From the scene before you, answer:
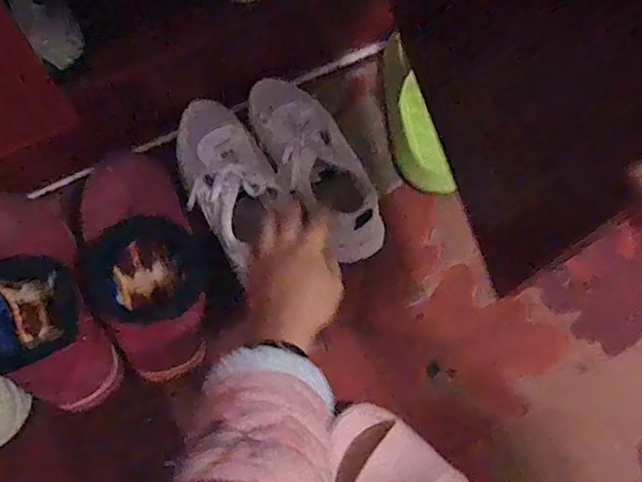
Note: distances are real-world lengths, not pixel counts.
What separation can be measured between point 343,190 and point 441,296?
0.164 m

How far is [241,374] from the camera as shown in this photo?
0.346 metres

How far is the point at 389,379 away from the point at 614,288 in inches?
10.43

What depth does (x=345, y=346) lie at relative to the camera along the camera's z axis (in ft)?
1.873

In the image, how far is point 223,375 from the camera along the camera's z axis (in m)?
0.349

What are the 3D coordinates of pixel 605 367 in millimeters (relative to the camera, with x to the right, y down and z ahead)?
(307, 137, 573)

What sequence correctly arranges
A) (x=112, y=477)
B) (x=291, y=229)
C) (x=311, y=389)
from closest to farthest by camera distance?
(x=311, y=389) < (x=291, y=229) < (x=112, y=477)

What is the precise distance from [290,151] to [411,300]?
213mm

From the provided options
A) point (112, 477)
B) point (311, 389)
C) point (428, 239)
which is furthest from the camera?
point (428, 239)

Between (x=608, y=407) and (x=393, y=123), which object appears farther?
(x=393, y=123)

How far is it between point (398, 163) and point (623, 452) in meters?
0.395

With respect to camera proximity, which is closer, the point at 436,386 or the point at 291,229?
the point at 291,229

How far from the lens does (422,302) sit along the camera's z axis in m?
0.596

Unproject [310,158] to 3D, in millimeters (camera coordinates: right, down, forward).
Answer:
(-11, -87, 560)

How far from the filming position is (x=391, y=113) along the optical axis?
0.669 metres

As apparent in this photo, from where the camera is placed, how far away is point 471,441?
1.809 feet

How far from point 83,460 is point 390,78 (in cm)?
55.9

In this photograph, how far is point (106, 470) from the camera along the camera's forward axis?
537 mm

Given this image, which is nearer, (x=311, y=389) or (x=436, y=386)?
(x=311, y=389)

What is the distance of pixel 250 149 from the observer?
1.939ft

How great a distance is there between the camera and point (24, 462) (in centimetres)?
51.7

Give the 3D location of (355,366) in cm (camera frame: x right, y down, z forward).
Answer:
(3.6, 13.4, 56.5)

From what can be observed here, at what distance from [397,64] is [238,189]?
0.282m
